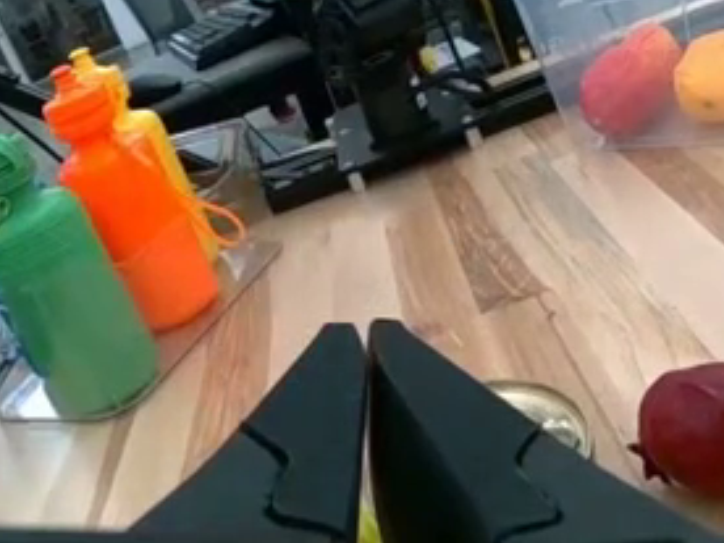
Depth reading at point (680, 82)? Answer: 56 cm
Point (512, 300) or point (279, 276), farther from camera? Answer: point (279, 276)
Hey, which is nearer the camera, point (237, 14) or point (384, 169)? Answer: point (384, 169)
